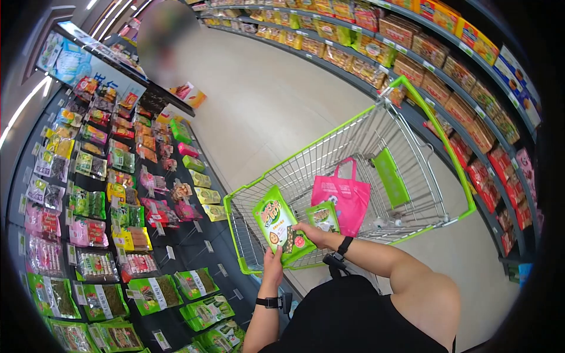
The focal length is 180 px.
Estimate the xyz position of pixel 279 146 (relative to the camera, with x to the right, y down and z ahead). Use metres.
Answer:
(0.066, -0.236, 1.914)

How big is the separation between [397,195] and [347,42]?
3.875ft

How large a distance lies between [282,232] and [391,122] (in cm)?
59.8

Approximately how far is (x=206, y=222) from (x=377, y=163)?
145.9 centimetres

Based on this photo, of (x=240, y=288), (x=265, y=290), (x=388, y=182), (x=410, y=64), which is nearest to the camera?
(x=265, y=290)

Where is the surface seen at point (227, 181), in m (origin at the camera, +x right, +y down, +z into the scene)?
(-0.456, 0.126, 1.773)

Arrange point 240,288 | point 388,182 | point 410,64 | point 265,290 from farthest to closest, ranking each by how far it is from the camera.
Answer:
point 240,288, point 410,64, point 388,182, point 265,290

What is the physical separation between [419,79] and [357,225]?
105.6cm

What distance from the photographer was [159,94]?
1.829 m

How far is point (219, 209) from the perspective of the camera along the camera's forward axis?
58.58 inches

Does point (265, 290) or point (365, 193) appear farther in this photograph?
point (365, 193)

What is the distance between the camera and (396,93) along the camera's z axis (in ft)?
3.588

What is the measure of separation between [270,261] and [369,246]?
0.290 meters

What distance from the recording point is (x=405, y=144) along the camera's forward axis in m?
0.566

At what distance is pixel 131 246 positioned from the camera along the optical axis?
2.154 ft

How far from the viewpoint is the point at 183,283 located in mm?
685

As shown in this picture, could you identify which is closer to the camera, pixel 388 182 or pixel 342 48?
pixel 388 182

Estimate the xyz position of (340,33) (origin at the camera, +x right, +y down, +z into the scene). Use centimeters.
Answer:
(51.7, -103.2, 102.1)

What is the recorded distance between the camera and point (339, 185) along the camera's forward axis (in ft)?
3.252

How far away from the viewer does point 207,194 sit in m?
1.524

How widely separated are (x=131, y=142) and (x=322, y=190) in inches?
65.82

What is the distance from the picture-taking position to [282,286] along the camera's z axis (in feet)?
3.887
